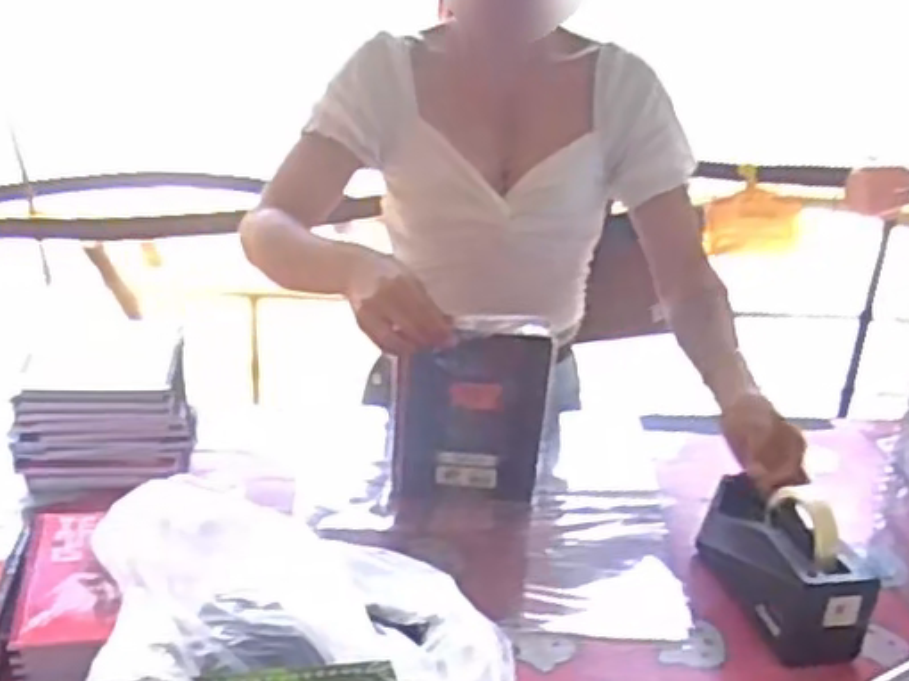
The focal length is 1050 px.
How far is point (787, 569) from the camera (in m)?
0.935
